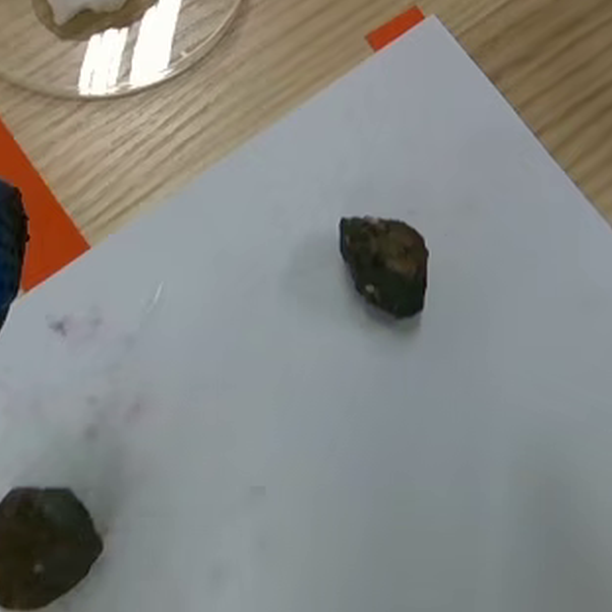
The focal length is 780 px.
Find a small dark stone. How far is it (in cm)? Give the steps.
Position in the image: (44, 548)
Opposite edges: (45, 489), (45, 605)
Apparent size = 605 - 489 = 116 px
Actual size ≈ 2.5 cm
Distance from the camera = focal length × actual size / apparent size = 780 × 2.5 / 116 = 16.8 cm
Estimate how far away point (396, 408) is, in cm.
19.6
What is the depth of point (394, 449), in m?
0.19
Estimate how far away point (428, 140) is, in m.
0.21
